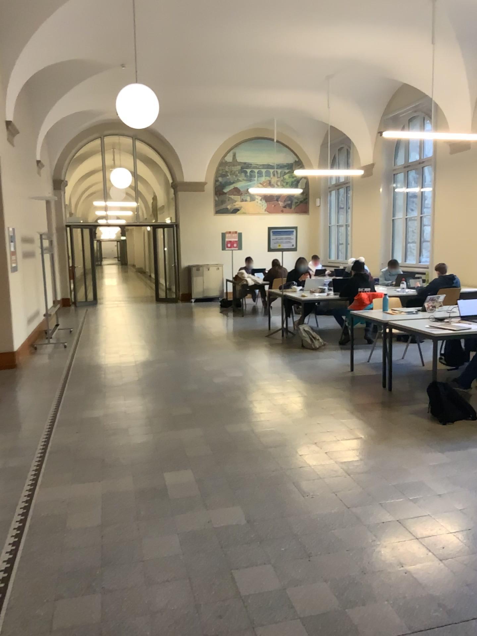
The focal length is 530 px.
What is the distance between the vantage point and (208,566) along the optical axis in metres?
2.54

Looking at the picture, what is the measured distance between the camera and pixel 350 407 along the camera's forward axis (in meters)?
4.89

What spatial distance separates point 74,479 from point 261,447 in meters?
1.36

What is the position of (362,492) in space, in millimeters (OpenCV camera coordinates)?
(771, 1114, 3266)

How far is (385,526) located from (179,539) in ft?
3.63

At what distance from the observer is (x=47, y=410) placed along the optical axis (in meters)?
4.87

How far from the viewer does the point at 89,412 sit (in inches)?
190

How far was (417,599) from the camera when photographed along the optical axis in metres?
2.30

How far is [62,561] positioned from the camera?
2.61 metres

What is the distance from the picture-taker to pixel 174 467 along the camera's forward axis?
3684mm

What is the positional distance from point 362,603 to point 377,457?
1.61 meters

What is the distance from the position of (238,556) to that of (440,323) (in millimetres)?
3083

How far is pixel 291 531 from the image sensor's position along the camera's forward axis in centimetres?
282

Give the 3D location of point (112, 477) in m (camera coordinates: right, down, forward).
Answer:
(-0.84, 1.11, 3.54)

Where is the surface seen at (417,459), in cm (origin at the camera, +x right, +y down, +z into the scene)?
(127, 105, 373)

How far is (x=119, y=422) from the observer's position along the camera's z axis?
458cm
